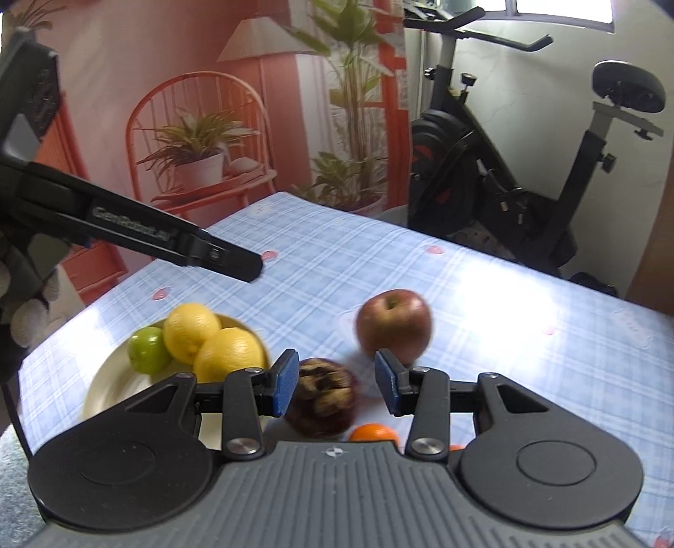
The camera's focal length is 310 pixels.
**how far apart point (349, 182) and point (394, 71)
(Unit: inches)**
16.2

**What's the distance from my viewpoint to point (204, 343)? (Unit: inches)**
9.1

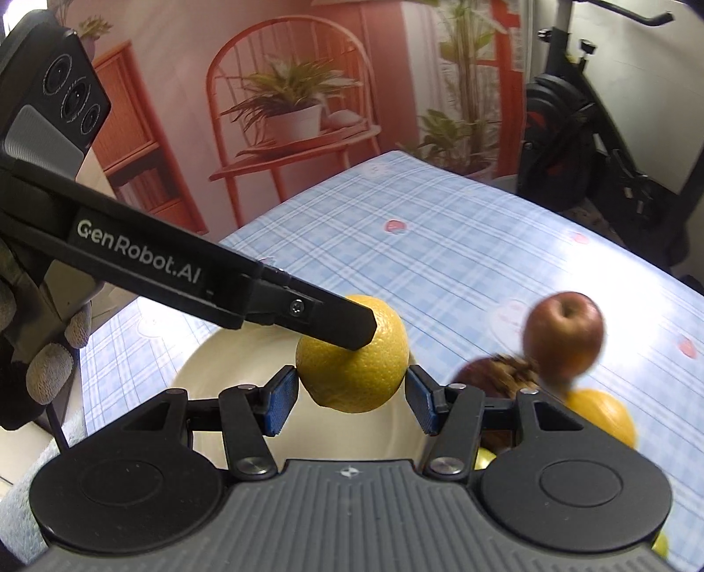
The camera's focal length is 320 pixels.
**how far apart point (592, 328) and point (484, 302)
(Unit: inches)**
4.3

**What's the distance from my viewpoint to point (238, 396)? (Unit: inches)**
3.5

